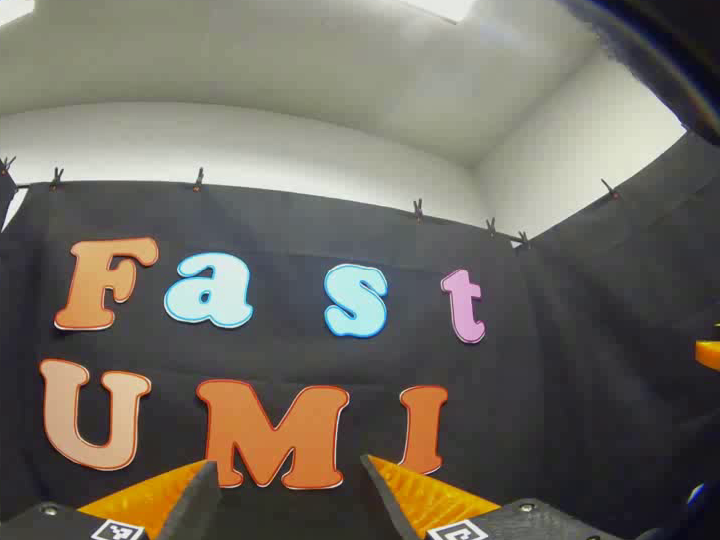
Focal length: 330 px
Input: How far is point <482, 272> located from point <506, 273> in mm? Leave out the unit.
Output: 84
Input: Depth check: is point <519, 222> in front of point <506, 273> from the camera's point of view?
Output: No
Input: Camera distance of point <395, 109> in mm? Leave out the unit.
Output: 1729
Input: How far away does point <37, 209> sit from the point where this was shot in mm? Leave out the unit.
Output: 532
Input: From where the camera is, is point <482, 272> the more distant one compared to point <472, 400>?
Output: Yes
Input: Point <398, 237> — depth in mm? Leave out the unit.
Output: 786
